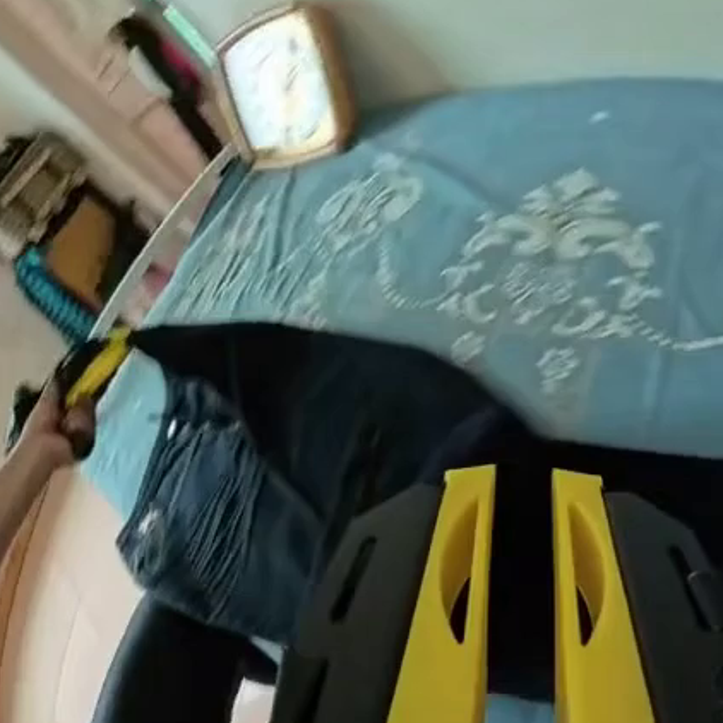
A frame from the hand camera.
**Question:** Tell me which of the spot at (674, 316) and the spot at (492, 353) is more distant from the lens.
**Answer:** The spot at (492, 353).

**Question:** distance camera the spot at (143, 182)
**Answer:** 197.6 cm.

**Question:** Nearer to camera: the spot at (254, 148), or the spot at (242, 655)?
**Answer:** The spot at (242, 655).

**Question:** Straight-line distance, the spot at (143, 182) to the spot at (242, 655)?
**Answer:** 198.6 cm.

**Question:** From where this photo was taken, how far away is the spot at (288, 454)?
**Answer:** 52.8 cm.

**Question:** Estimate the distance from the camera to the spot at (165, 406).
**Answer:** 79.2 cm.

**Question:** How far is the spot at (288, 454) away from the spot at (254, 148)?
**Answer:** 88.6 cm.

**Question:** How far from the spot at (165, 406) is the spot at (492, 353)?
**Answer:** 56.3 cm.

